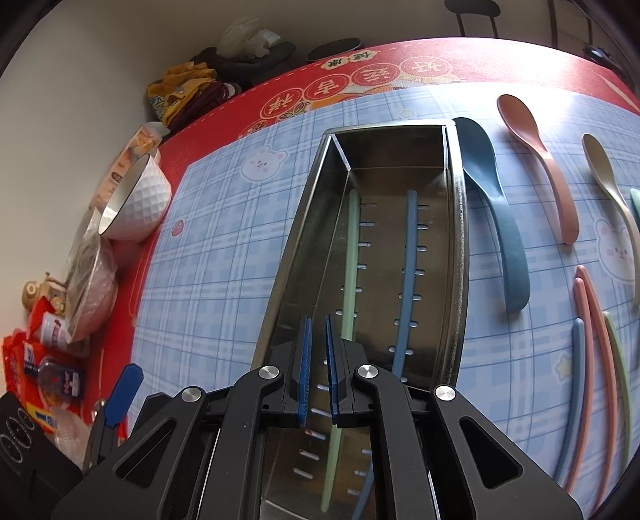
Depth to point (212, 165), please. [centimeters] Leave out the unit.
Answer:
30.9
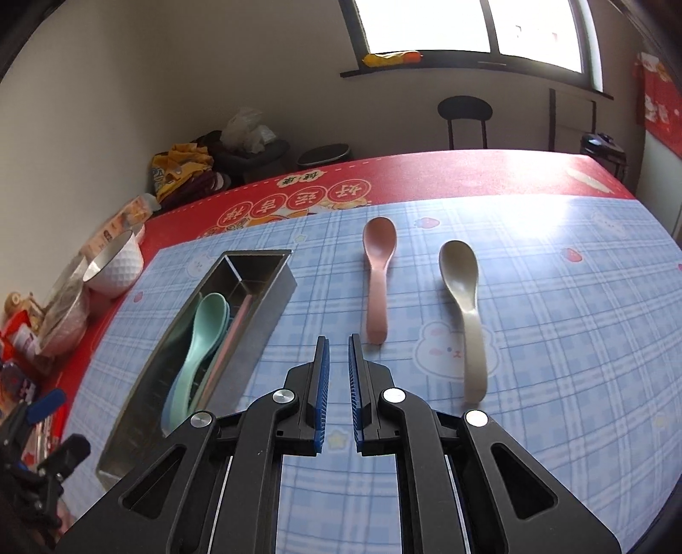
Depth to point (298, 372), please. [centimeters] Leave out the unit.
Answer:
9.4
